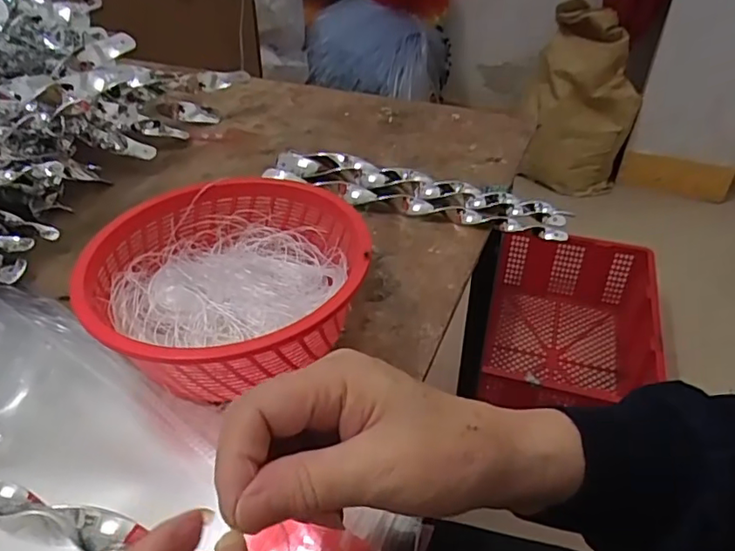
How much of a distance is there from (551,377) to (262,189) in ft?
3.446

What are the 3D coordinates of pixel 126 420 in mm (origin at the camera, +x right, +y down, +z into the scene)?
(-148, 90, 353)

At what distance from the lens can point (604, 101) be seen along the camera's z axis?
1.793m

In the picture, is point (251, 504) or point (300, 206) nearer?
point (251, 504)

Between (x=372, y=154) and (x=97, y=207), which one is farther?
(x=372, y=154)

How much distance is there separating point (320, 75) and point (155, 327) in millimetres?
1523

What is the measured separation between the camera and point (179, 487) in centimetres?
31.6

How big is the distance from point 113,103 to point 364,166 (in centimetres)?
28.8

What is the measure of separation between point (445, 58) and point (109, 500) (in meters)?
1.931

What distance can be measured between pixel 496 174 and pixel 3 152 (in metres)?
0.463

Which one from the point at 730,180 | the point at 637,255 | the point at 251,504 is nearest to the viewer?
the point at 251,504

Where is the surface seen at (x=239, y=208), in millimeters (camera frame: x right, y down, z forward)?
(-99, -51, 440)

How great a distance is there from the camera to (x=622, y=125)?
5.962 ft

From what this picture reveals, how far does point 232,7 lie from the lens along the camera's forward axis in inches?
44.44

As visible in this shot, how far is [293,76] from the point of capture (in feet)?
5.378

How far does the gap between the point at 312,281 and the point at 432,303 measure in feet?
0.305

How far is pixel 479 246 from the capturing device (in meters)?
0.497

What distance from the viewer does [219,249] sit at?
0.449m

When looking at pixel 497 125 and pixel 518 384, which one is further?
pixel 518 384

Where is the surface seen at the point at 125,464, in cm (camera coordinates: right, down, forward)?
(-14.1, 11.0, 33.5)

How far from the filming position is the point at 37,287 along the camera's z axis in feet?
1.539

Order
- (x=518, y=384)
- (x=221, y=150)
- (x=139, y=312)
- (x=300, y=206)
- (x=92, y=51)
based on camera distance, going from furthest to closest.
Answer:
1. (x=518, y=384)
2. (x=221, y=150)
3. (x=92, y=51)
4. (x=300, y=206)
5. (x=139, y=312)

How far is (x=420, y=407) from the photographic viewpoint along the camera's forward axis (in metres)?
0.224
